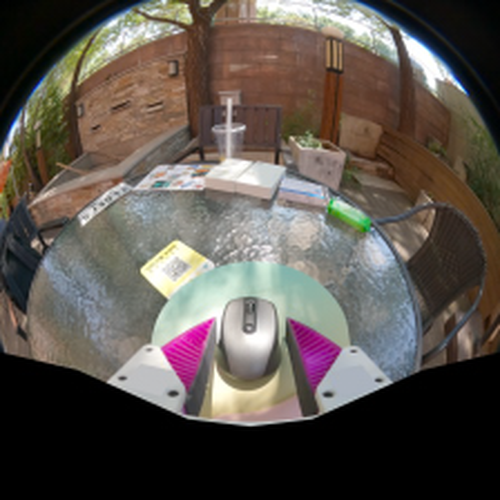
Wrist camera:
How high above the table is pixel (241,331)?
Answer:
39 mm
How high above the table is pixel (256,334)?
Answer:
40 mm
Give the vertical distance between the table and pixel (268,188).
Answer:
24 mm
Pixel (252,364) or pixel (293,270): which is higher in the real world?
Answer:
Pixel (252,364)
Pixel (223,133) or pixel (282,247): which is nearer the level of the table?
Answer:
Pixel (282,247)
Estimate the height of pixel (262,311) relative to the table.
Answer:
32 mm
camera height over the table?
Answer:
211 mm
